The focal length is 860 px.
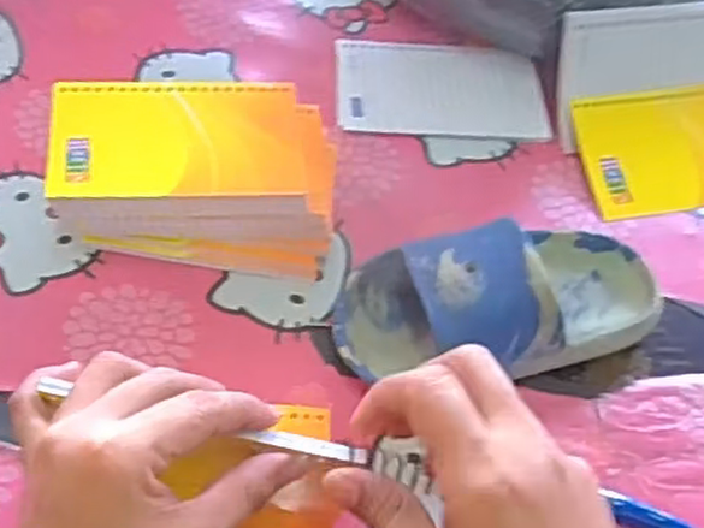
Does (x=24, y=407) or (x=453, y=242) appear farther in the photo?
(x=453, y=242)

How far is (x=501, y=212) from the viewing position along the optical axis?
53.5 centimetres

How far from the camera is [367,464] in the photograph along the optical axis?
0.324 metres

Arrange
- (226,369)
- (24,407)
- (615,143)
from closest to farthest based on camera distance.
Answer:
(24,407) < (226,369) < (615,143)

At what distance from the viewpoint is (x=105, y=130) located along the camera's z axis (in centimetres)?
43.9

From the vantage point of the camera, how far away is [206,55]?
0.568m

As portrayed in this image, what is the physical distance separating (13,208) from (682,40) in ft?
1.388

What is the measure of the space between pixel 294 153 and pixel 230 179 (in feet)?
0.149

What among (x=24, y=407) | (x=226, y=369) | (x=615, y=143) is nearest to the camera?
(x=24, y=407)

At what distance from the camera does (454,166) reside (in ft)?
1.798

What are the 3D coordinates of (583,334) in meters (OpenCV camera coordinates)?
(0.117, 0.037, 0.466)

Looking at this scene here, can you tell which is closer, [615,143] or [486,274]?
[486,274]

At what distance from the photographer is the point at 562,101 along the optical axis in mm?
568

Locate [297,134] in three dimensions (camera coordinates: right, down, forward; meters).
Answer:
(-0.031, -0.071, 0.477)

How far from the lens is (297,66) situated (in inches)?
22.51

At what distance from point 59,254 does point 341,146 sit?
185 mm

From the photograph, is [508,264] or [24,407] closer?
[24,407]

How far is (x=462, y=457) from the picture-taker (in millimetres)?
286

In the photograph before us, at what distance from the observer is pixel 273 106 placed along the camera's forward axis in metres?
0.478

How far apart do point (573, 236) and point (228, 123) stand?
202 mm

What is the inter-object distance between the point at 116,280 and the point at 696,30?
39.2 cm

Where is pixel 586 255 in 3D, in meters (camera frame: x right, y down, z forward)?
(0.128, -0.004, 0.505)

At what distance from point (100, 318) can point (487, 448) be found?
0.766 ft
